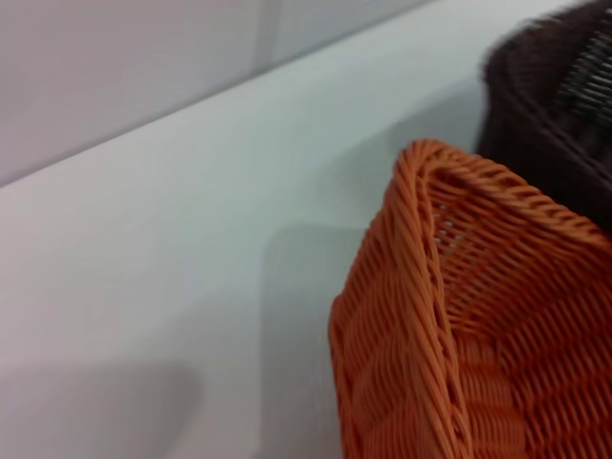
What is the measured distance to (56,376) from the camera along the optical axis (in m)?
0.336

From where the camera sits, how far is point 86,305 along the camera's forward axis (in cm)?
36.1

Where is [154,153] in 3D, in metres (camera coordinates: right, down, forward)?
(-0.108, -0.058, 0.433)

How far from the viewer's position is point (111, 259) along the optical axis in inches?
15.00

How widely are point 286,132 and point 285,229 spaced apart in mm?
95

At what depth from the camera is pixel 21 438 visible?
1.038 ft

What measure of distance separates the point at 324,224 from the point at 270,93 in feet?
0.433

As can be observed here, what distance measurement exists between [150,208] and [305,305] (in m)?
0.127

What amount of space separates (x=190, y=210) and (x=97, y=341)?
0.365 feet

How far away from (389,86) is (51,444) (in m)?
0.393

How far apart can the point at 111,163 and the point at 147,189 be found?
34mm

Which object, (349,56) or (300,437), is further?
(349,56)

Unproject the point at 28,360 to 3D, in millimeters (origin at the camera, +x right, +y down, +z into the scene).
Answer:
(-156, 74, 339)

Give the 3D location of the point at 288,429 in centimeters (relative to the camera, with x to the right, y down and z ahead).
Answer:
(-0.7, 11.6, 34.3)

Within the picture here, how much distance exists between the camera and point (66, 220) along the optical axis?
39.1cm

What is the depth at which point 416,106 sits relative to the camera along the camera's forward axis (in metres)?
0.530

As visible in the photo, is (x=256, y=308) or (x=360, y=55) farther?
(x=360, y=55)

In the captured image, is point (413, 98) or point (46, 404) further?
point (413, 98)

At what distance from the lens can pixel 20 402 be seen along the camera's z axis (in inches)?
12.84

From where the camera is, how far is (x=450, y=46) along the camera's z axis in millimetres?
590

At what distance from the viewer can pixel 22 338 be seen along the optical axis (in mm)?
344
